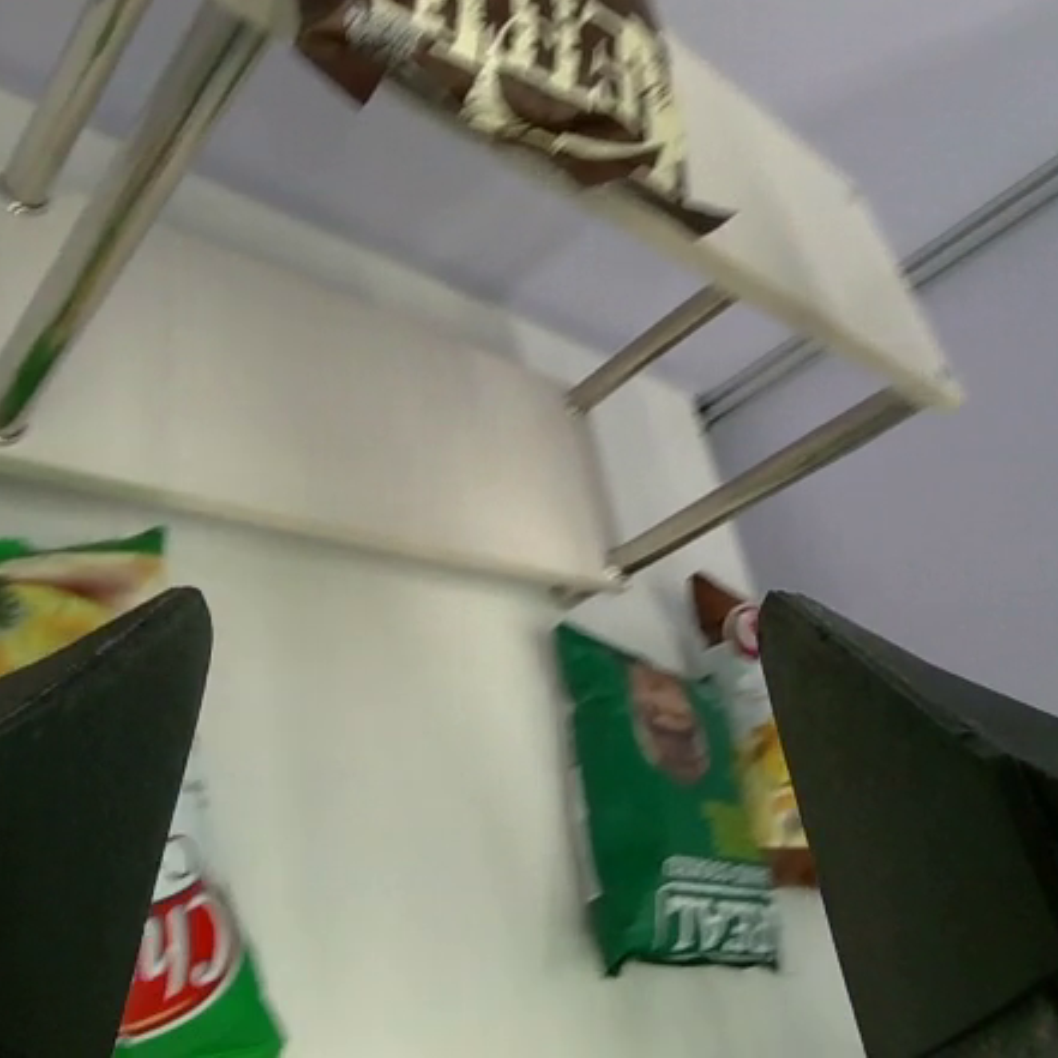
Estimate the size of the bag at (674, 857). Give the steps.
True size ~ 21.1 cm
Edge pixels: (648, 663), (689, 963)
Size in the image = sqrt((689 - 648)**2 + (963 - 663)**2) = 303 px
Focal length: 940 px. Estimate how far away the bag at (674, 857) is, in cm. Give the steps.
Depth = focal length * true size / size in the image = 940 * 21.1 / 303 = 65.5 cm
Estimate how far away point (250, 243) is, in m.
0.748
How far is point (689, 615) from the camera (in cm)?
90.7
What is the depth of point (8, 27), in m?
0.624
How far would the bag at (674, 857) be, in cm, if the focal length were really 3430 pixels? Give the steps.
Depth = focal length * true size / size in the image = 3430 * 21.1 / 303 = 238.9 cm
